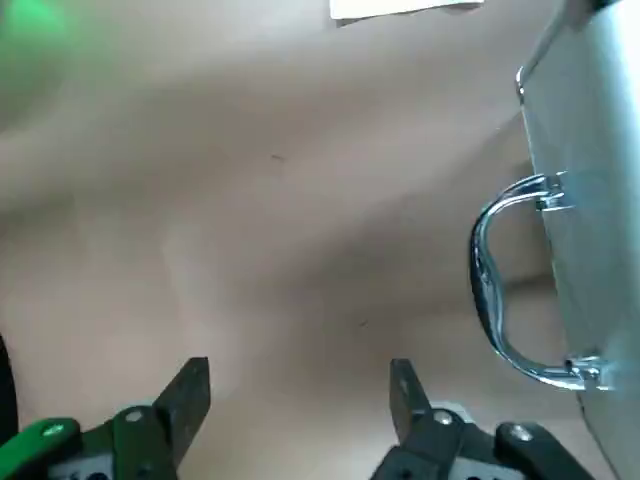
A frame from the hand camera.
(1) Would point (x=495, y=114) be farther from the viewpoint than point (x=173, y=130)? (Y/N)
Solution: N.
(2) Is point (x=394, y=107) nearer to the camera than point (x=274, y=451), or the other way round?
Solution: Point (x=394, y=107).
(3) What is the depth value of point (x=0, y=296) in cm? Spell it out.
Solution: Fifty-four centimetres.
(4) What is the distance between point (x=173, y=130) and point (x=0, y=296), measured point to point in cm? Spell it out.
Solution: Thirty-six centimetres.
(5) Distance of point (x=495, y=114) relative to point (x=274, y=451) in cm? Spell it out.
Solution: Forty-five centimetres.
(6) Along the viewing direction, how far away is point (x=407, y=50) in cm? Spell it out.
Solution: Thirty-eight centimetres.
